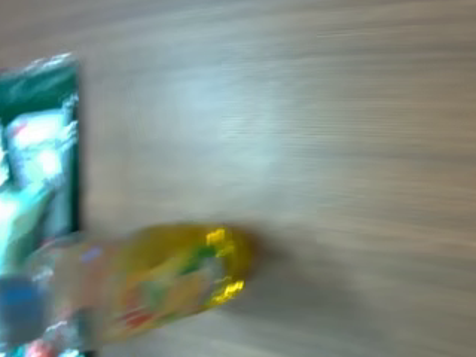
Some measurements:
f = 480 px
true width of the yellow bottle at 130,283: 5.1 centimetres
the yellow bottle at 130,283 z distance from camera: 24.4 centimetres
